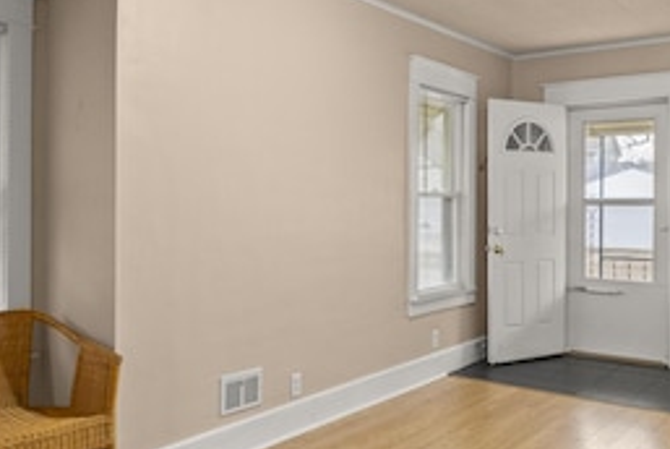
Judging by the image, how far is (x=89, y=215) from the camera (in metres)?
3.27

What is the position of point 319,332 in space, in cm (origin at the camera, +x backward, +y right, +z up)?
(-430, -9, -61)

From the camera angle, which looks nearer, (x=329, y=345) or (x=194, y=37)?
(x=194, y=37)

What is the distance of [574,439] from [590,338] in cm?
236

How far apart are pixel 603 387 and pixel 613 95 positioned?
7.41 ft

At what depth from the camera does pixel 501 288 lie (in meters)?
5.82

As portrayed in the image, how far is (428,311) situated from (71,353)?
268 centimetres

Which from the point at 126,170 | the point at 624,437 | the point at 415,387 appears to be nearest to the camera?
the point at 126,170

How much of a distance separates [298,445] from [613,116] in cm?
381

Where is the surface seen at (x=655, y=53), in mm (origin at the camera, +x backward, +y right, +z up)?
(-5833, 2404, 1289)

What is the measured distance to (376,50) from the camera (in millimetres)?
4740

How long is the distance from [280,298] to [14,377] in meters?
1.37

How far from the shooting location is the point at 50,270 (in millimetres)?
3442

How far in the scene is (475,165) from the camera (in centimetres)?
587

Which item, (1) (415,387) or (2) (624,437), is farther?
(1) (415,387)

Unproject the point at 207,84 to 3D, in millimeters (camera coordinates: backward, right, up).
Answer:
(-3560, -605, 657)

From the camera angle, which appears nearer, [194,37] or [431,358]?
[194,37]

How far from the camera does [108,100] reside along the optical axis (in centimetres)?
319

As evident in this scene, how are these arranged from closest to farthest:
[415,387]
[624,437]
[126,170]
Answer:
[126,170], [624,437], [415,387]

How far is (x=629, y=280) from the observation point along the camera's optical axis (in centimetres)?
616

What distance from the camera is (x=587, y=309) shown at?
633 centimetres

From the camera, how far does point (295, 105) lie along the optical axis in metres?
4.10

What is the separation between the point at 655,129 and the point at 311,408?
3.60 metres
